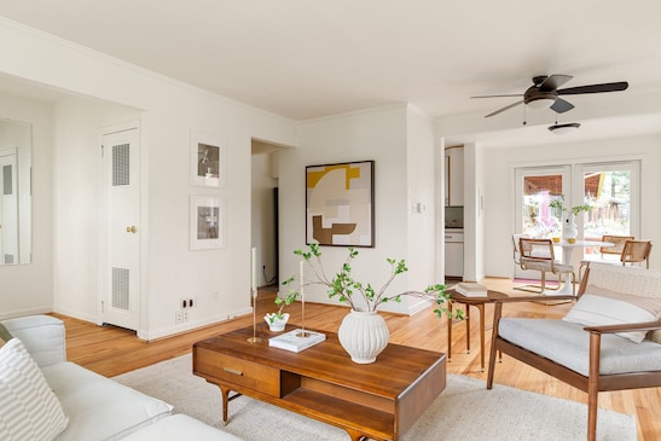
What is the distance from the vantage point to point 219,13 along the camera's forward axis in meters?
2.68

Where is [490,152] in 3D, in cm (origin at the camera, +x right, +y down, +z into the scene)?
(314, -133, 769)

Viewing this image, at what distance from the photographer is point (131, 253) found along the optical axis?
397 centimetres

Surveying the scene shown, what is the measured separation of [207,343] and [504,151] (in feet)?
23.0

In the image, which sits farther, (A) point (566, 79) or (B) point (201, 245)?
(B) point (201, 245)

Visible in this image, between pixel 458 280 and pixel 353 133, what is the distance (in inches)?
145

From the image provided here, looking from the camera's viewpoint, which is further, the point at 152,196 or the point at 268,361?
the point at 152,196

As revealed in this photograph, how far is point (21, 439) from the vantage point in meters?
1.10

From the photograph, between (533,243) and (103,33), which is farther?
(533,243)

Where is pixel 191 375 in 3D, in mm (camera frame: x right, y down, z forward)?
(-993, 1109, 2868)

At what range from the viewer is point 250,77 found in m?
3.89

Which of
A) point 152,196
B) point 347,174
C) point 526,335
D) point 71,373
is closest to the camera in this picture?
point 71,373

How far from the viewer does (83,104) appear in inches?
177

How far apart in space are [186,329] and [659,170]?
7413mm

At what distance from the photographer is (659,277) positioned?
2.24 meters

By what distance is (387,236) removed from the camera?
4.81m

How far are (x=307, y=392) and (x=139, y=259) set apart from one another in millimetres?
2598

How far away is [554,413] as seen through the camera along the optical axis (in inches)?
87.7

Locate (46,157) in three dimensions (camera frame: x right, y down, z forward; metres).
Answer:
(-3.41, -0.76, 4.86)

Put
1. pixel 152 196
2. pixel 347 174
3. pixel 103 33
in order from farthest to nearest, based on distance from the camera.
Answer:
pixel 347 174, pixel 152 196, pixel 103 33

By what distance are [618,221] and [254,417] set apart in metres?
7.10

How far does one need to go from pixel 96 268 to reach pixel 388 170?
349cm

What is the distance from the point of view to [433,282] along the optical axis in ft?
17.9
